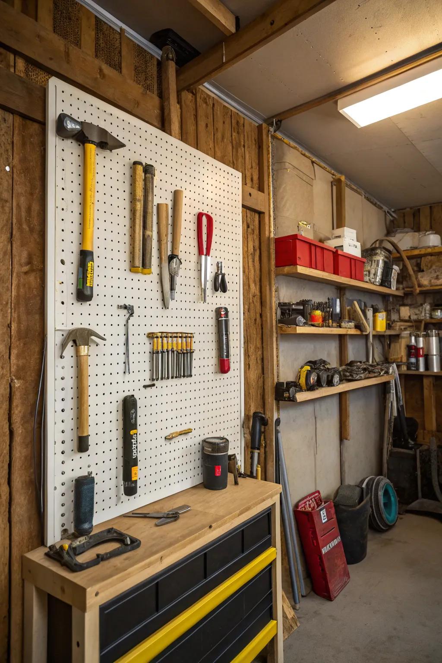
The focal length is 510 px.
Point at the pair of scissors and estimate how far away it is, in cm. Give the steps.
Position in the image: (204, 251)
Edge pixels: (204, 211), (204, 301)
Size in the image = 301 − 211 = 90 px
True size ≈ 26.4 cm
Distance from the camera = focal length × true size ÷ size in the image = 510 × 26.4 ÷ 90 = 149.6 cm
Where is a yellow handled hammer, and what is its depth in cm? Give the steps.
Position in the image: (89, 190)
Edge pixels: (86, 122), (87, 301)
Size in the image = √((87 − 86)² + (301 − 122)²) = 179 px
True size ≈ 41.0 cm
Distance from the camera = focal length × true size ÷ size in the image = 510 × 41.0 ÷ 179 = 116.8 cm
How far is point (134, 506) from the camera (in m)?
1.27
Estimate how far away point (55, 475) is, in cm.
112.0
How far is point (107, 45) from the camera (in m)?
1.36
